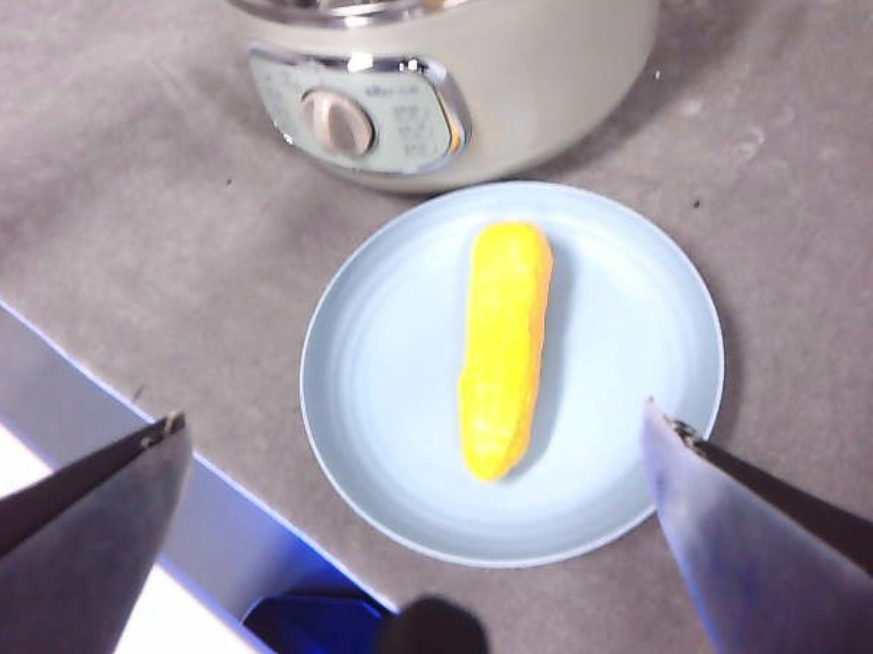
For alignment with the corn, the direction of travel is right.
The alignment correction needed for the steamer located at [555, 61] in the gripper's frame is 65 millimetres right and 68 millimetres up.
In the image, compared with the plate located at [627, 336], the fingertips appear lower.
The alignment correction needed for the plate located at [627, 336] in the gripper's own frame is 102 millimetres right and 58 millimetres down.
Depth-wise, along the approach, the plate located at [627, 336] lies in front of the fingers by 177 millimetres.
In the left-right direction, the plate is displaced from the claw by 102 millimetres right.
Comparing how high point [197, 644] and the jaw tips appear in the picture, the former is lower.
